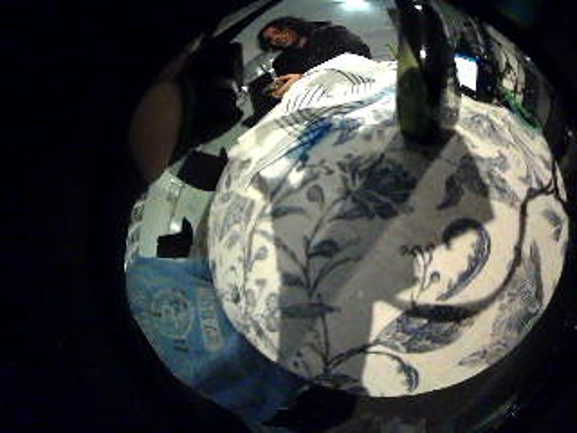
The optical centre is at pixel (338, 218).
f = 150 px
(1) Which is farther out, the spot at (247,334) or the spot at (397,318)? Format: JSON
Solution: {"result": "spot at (247,334)"}
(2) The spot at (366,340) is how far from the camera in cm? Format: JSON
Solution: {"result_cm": 8.8}
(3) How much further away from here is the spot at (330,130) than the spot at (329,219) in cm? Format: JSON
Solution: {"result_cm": 5.2}
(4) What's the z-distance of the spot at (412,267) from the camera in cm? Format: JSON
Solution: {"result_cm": 9.7}
